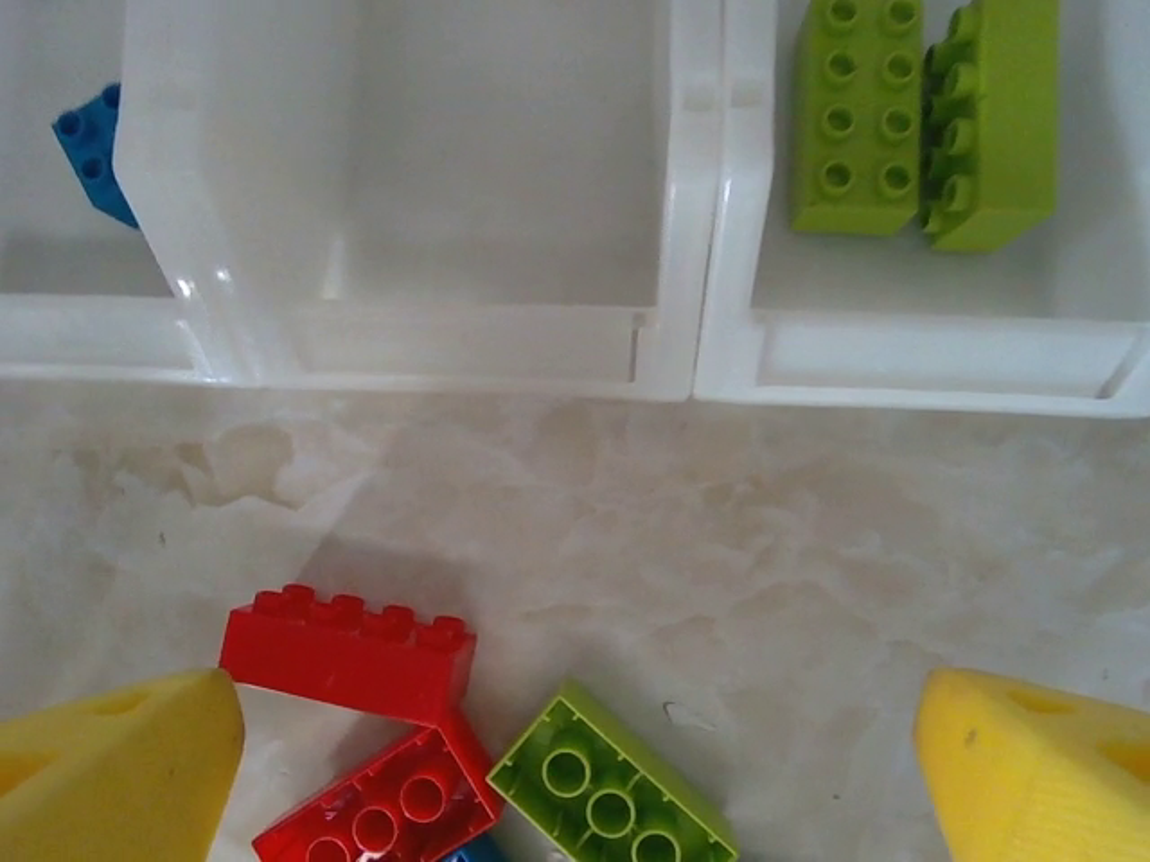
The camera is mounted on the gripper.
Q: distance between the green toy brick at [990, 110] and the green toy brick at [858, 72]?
36 mm.
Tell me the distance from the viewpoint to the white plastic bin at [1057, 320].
170 mm.
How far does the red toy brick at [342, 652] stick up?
32 mm.
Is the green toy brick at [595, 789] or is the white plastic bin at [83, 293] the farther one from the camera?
The white plastic bin.
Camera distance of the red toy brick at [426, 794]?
197 mm.
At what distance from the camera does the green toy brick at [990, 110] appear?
185 mm.
